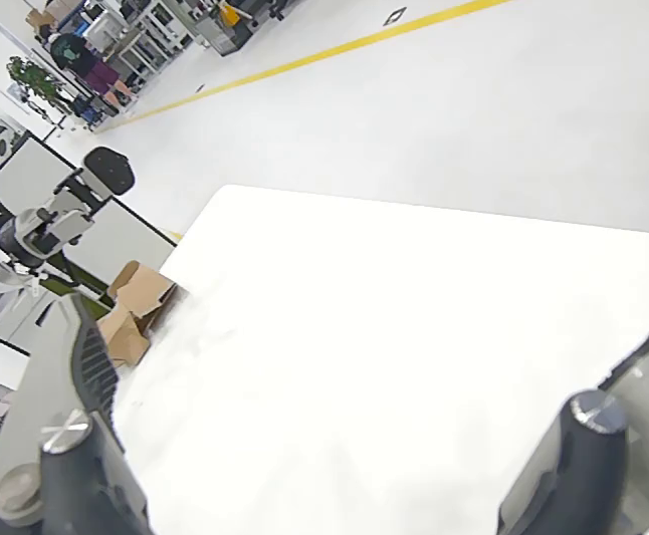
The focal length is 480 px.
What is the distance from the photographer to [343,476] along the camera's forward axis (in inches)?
14.21

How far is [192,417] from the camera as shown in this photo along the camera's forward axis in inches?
20.94

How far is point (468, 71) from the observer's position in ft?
5.854

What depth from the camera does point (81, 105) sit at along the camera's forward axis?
16.628ft

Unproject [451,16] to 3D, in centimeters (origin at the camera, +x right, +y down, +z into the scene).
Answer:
(58.0, -116.9, 212.9)

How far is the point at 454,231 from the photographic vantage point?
1.408 feet

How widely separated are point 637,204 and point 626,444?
1156 mm

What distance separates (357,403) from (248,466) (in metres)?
0.125

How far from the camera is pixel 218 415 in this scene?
1.652ft

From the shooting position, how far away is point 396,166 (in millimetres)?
1724

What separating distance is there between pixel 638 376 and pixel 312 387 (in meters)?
0.377

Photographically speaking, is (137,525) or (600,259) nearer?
(137,525)

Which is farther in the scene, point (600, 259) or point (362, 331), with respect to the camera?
point (362, 331)

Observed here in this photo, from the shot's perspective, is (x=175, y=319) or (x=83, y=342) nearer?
(x=83, y=342)

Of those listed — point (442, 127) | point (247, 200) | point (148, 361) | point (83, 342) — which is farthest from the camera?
point (442, 127)

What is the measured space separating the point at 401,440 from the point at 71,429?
11.71 inches

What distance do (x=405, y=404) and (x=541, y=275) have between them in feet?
0.462

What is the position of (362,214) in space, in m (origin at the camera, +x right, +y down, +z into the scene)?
(0.041, -0.063, 0.543)

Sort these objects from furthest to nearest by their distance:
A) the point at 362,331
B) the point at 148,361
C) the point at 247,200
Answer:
the point at 247,200 > the point at 148,361 > the point at 362,331

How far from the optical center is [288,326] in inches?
20.10

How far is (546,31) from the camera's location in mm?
1622

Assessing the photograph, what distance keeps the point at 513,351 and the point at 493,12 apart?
205.2cm

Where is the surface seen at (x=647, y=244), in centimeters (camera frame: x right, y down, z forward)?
(21.5, -1.6, 29.9)
